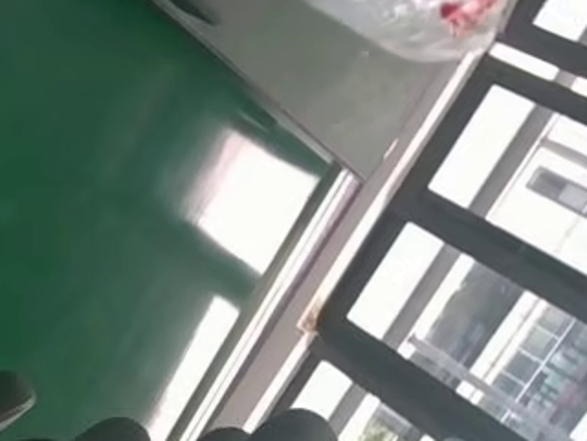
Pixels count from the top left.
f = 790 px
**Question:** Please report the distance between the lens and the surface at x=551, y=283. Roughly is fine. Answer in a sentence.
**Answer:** The z-distance from the camera to the surface at x=551, y=283 is 254cm.

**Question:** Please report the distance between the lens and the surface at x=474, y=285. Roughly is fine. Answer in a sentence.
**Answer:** The z-distance from the camera to the surface at x=474, y=285 is 260cm.

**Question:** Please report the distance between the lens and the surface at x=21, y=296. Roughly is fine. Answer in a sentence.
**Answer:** The z-distance from the camera to the surface at x=21, y=296 is 38cm.

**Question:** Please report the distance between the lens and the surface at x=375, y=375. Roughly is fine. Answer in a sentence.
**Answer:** The z-distance from the camera to the surface at x=375, y=375 is 260cm.

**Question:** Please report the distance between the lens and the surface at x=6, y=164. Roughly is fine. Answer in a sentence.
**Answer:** The z-distance from the camera to the surface at x=6, y=164 is 33cm.

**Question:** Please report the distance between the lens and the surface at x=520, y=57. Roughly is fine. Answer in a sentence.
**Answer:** The z-distance from the camera to the surface at x=520, y=57 is 272cm.

